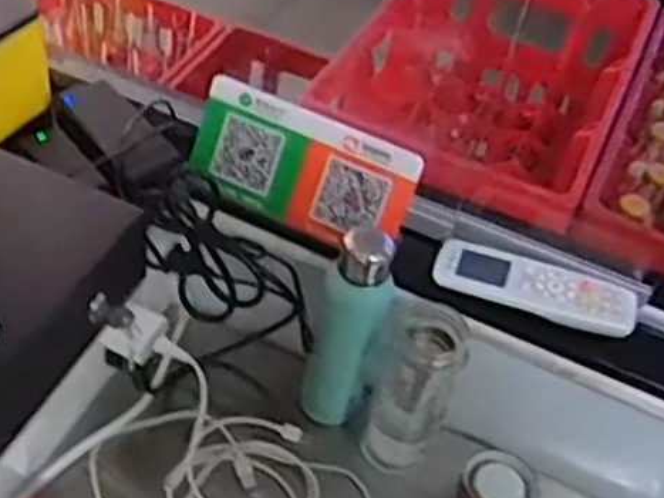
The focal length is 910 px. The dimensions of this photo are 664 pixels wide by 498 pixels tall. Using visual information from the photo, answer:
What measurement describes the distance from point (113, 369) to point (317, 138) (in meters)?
0.265

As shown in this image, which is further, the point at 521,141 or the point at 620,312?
the point at 521,141

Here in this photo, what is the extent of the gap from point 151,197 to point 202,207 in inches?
1.97

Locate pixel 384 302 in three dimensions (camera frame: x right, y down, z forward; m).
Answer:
(0.043, 0.044, 0.772)

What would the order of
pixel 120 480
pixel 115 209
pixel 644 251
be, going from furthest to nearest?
pixel 120 480, pixel 644 251, pixel 115 209

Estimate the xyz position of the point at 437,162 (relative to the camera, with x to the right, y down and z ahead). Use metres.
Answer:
(0.099, -0.082, 0.876)

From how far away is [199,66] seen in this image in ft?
4.390

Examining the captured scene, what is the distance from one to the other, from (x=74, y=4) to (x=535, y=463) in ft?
3.062

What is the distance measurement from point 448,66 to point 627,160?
1.182ft

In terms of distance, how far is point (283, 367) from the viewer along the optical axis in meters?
0.921

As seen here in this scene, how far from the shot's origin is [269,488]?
2.666 feet

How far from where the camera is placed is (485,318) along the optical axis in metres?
0.775

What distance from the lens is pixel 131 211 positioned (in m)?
0.665

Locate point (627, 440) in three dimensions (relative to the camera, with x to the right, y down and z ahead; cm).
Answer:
(25.2, 16.3, 81.1)

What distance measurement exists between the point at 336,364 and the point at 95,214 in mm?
270

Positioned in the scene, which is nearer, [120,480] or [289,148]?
[289,148]

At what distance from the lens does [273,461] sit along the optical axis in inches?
32.59

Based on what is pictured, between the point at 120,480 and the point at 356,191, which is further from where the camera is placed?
the point at 120,480

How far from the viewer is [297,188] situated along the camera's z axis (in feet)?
2.636

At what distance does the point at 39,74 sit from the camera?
0.815 metres

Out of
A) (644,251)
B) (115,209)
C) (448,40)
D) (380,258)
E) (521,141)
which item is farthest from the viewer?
(448,40)

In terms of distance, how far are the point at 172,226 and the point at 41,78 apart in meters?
0.194

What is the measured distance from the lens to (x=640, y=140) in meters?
0.949
